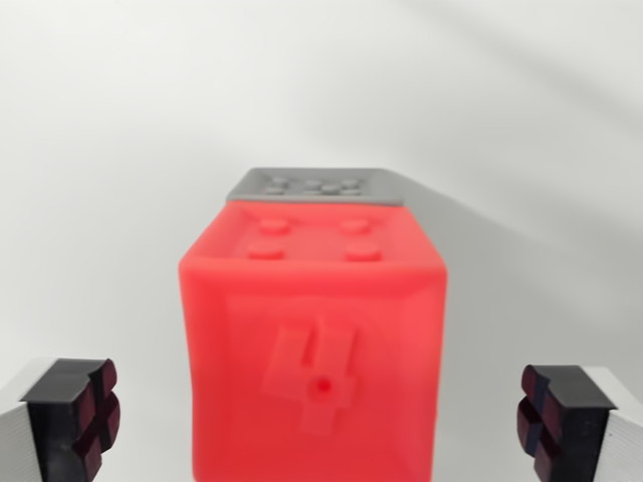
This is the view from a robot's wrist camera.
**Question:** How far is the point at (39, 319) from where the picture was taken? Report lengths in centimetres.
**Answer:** 21.8 cm

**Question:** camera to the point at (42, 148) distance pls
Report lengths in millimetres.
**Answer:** 198 mm

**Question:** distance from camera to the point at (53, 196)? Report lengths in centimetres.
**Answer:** 20.3 cm

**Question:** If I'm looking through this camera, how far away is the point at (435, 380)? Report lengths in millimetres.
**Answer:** 107 mm

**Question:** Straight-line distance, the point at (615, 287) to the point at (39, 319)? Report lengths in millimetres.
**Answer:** 244 mm

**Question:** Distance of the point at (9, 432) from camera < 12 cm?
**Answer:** Yep

